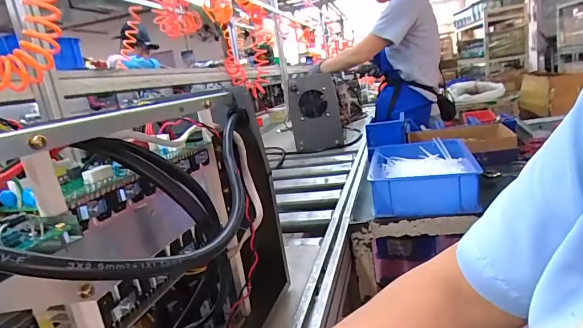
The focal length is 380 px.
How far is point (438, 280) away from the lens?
1.022 feet

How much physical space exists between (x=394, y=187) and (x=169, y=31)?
7.136 ft

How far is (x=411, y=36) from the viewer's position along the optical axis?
155.8cm

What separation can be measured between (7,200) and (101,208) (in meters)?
0.056

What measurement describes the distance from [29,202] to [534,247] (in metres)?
0.345

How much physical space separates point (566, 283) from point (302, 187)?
3.295ft

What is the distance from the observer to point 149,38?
268.3 centimetres

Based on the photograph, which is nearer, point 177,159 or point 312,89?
point 177,159

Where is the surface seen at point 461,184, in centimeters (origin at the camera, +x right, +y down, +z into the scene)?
(30.7, 3.8, 66.5)

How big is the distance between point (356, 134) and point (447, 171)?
0.980 meters

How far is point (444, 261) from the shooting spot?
12.94 inches

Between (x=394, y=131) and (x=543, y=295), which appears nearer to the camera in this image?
(x=543, y=295)

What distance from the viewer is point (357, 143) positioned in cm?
161.3

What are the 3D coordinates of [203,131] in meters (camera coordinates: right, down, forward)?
(-0.102, -0.038, 0.447)

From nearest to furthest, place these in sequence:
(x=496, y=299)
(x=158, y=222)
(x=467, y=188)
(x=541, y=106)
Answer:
(x=496, y=299) < (x=158, y=222) < (x=467, y=188) < (x=541, y=106)

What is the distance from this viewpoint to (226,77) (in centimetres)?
195.6

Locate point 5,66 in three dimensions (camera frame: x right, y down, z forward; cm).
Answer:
(-53.9, -18.5, 74.7)

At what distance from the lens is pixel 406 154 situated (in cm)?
93.9

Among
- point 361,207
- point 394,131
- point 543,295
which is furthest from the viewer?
point 394,131

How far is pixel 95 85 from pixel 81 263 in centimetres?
105.4

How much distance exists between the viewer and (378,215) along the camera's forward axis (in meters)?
0.723

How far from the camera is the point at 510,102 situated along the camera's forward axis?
2283 mm
